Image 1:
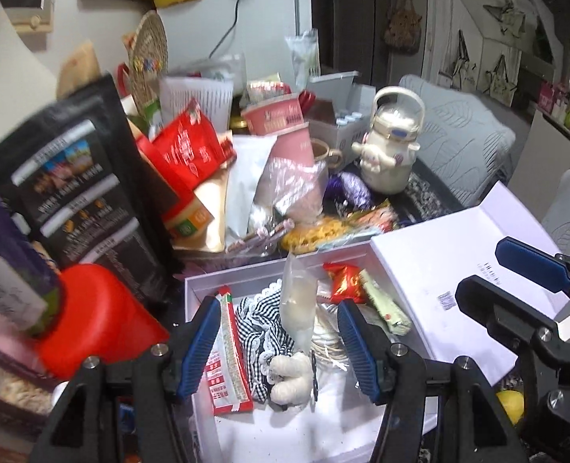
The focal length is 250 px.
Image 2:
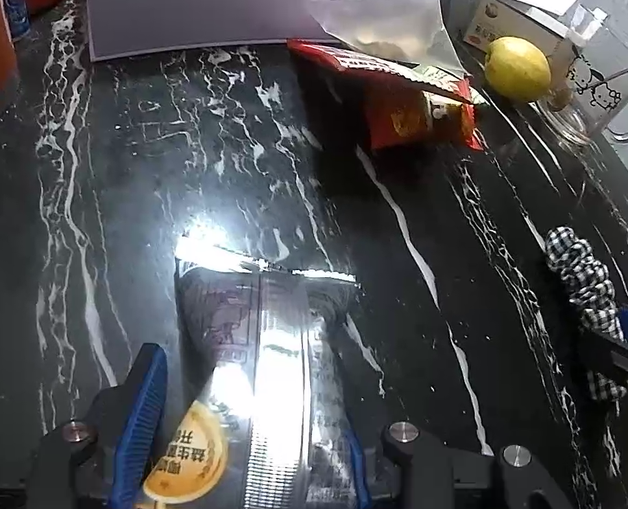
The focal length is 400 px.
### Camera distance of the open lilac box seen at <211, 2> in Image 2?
7.7 inches

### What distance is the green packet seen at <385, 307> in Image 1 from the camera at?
8.1 inches

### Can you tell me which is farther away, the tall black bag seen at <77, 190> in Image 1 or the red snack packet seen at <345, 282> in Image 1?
the red snack packet

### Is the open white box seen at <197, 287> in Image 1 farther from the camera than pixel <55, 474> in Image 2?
yes

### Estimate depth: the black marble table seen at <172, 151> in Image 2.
6.6 inches

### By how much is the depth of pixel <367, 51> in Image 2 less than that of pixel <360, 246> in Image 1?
2.9 inches

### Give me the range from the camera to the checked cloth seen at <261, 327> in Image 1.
8.4 inches

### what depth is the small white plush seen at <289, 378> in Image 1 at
7.2 inches

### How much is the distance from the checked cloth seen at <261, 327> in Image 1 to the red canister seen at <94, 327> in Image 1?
5.7 inches

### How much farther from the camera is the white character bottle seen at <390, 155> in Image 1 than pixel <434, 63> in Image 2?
6.1 inches

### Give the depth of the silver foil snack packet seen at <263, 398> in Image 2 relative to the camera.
3.2 inches

